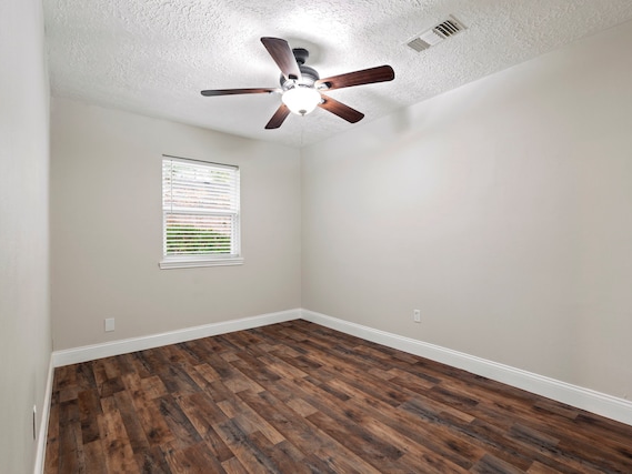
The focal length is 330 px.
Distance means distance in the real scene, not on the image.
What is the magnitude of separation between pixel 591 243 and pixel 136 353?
4.16 metres

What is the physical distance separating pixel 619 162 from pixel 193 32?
298 cm

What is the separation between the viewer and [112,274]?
3470mm

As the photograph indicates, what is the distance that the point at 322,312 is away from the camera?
4.55 meters

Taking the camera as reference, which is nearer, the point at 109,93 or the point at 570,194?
the point at 570,194

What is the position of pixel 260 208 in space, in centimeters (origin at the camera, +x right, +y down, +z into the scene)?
(-76, -40, 455)

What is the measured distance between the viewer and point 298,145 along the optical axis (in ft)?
15.8

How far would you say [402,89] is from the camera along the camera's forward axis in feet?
9.99

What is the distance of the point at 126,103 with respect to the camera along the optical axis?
3.37 m

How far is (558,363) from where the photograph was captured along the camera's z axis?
2382 mm

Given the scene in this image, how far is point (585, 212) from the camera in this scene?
2.26 m

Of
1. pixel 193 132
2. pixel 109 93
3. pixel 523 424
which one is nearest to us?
pixel 523 424

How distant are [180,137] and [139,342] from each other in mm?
2333

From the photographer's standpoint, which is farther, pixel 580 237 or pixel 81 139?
pixel 81 139

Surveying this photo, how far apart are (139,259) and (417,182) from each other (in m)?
3.06

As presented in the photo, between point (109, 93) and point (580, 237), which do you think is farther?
point (109, 93)

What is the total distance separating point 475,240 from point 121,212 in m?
3.53

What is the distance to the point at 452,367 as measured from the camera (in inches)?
118

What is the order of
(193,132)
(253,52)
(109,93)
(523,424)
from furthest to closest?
(193,132) → (109,93) → (253,52) → (523,424)

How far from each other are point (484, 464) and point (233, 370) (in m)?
2.09

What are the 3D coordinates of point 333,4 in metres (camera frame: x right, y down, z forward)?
(0.11, -1.39, 1.97)

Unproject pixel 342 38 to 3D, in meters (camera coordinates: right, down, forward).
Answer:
(0.19, -1.39, 2.29)

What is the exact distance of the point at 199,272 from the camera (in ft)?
13.2
